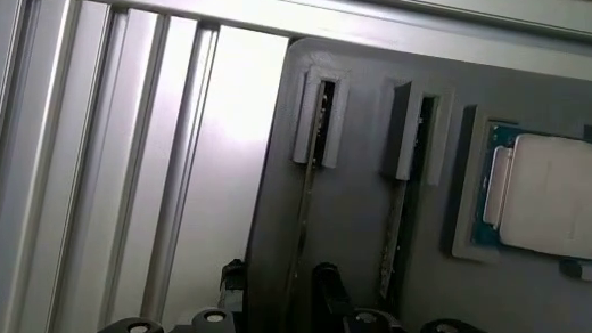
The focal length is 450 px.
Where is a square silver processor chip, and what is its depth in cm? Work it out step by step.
Pixel: (550, 196)
Edge pixels: (540, 252), (552, 135)
Size in pixels = sqrt((552 - 540)^2 + (252 - 135)^2) = 118 px
Actual size: about 4.3 cm
Distance = focal length * actual size / size in pixels = 450 * 4.3 / 118 = 16.4 cm
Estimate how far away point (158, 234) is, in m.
0.194
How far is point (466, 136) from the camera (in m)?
0.173
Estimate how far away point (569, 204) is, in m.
0.161
